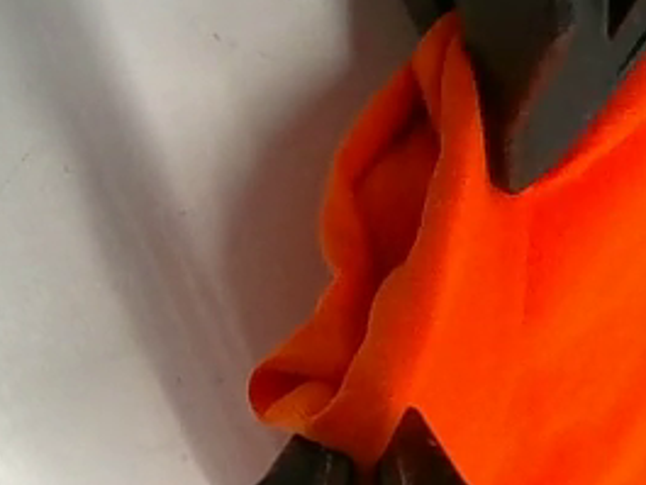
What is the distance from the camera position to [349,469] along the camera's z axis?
0.381 feet

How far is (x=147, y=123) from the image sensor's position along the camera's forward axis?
169 millimetres

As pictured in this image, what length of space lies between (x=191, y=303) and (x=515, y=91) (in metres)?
0.083

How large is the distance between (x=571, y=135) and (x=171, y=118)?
69 millimetres

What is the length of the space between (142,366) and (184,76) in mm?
62

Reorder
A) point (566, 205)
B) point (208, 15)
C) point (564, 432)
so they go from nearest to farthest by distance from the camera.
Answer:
point (208, 15)
point (566, 205)
point (564, 432)

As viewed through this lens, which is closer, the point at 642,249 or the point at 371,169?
the point at 371,169

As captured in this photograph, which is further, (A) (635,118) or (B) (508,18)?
(A) (635,118)

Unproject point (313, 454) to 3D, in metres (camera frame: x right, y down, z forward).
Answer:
(-0.001, 0.025, 0.114)

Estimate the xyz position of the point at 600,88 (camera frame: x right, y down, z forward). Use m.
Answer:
(0.044, -0.024, 0.152)

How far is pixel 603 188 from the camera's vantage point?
18.4 centimetres

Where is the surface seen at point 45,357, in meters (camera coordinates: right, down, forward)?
(-0.053, 0.022, 0.185)

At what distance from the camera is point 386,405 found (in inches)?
5.09

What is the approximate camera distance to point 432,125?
0.571 feet

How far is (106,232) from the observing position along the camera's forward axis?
0.177m

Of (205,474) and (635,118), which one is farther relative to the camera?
(205,474)

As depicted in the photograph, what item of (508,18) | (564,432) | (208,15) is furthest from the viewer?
(564,432)

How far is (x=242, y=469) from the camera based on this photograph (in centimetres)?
21.6

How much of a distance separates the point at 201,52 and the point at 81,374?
69 mm

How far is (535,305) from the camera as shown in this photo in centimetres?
19.3

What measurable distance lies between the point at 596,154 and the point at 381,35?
4.6 cm

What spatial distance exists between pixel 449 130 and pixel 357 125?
0.026 metres

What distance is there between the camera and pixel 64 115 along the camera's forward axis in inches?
6.40
